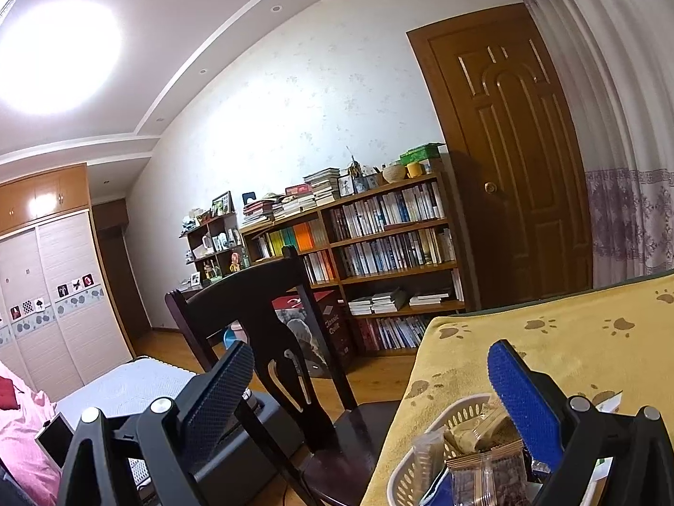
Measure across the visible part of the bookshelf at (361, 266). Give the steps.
Real span ≈ 112.3 cm
Opposite edges: (341, 198), (389, 354)
Span in pixels = sqrt((389 - 341)^2 + (354 - 198)^2) = 163 px
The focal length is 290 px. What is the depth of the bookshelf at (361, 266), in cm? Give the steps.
Depth = focal length * real span / span in pixels = 290 * 112.3 / 163 = 199.8 cm
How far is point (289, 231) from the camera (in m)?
2.173
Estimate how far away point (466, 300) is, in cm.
171.0
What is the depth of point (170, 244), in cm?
335.9
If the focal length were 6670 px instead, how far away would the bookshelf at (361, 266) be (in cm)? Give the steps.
Depth = focal length * real span / span in pixels = 6670 * 112.3 / 163 = 4595.3 cm
